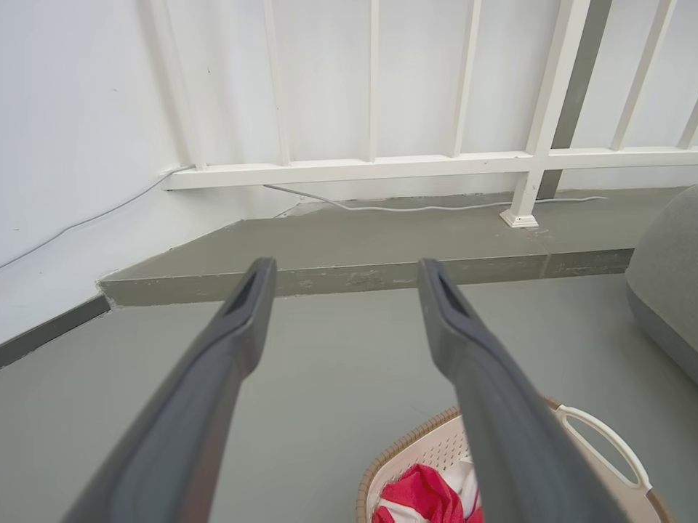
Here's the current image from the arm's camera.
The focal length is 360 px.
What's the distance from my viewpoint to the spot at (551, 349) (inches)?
Approx. 27.2 inches
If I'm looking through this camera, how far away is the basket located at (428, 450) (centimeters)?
Approx. 44.1 centimeters
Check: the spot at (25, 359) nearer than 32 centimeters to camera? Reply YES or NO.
NO
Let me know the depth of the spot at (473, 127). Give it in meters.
Approx. 1.013 meters
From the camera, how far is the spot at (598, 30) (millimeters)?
Approx. 854 millimeters
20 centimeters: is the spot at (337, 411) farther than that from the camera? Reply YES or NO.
YES
